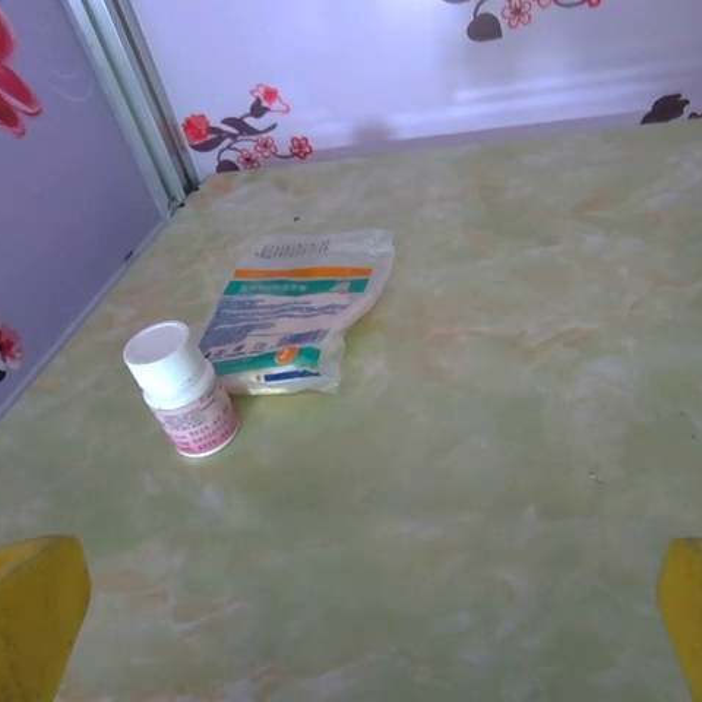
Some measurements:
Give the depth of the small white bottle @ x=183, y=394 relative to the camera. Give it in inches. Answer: ~8.3 in
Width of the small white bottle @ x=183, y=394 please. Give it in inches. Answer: ~1.1 in
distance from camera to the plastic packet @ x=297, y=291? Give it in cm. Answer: ~30.3 cm
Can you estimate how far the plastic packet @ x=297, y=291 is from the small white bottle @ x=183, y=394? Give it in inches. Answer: ~4.2 in
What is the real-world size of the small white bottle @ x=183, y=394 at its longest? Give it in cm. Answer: ~5.5 cm
